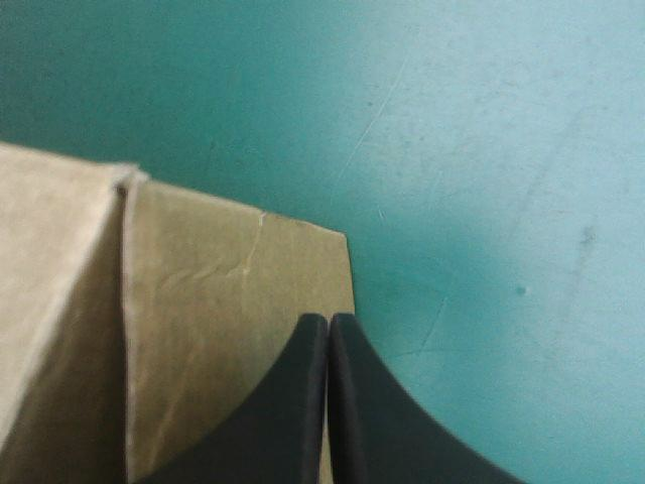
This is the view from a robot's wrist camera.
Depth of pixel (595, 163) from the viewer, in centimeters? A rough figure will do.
Approximately 23 centimeters.
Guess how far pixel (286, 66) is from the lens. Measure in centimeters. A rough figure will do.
Close to 26 centimeters.
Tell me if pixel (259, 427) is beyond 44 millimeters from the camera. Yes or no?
Yes
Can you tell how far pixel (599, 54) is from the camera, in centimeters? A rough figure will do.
Somewhere near 23 centimeters.
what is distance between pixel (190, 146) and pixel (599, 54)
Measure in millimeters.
Just about 206 millimeters.
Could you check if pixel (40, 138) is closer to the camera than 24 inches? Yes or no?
Yes
